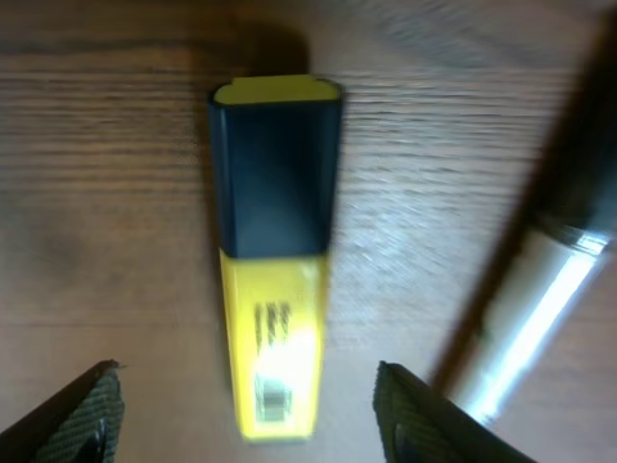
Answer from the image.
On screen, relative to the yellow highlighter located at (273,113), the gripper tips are lower.
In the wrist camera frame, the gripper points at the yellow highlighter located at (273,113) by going up.
